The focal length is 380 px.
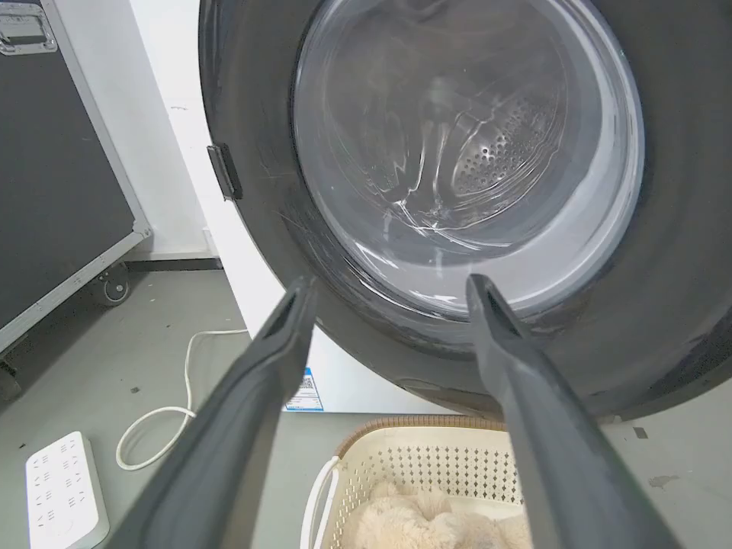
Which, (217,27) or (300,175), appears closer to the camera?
(217,27)

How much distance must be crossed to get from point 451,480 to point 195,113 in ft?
1.82

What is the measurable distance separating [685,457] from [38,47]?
4.932 feet

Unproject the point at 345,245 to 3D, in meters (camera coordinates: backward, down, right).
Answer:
(-0.461, -0.035, -0.026)

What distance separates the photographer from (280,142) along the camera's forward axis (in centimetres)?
40.6

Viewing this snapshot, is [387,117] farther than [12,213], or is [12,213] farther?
[12,213]

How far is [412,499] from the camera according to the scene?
473mm

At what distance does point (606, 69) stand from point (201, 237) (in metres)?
1.13

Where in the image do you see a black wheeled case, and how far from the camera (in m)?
[9,191], 0.817 m

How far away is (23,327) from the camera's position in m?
0.84

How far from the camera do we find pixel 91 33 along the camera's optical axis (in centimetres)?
91.2

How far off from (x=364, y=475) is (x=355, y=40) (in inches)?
20.29

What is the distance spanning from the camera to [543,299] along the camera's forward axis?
438 mm

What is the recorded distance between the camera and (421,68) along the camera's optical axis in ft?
1.22

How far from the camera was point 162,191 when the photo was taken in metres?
1.12

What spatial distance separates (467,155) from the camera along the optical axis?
416mm

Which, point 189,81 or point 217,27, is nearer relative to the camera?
point 217,27

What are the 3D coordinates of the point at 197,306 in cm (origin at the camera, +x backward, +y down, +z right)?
(-106.6, 8.9, -46.3)
